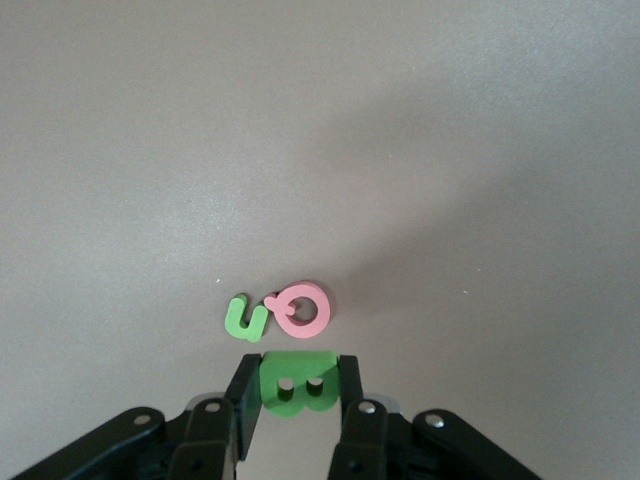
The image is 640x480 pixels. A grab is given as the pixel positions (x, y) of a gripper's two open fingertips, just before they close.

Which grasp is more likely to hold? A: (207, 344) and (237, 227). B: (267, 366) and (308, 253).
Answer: B

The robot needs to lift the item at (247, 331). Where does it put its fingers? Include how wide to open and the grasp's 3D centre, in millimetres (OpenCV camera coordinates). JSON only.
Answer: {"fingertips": [[276, 262], [293, 355]], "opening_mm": 59, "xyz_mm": [-23, 39, 232]}

